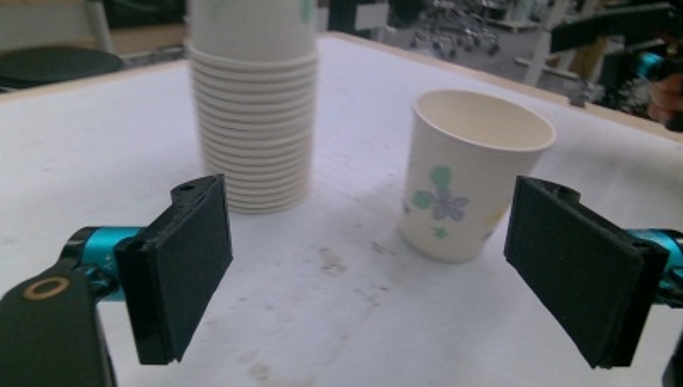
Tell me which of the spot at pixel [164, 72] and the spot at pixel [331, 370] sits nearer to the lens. spot at pixel [331, 370]
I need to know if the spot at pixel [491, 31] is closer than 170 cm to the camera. no
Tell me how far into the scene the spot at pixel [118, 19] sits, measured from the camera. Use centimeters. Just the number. 222.8
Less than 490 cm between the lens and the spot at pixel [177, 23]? yes
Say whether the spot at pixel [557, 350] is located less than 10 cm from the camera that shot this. no
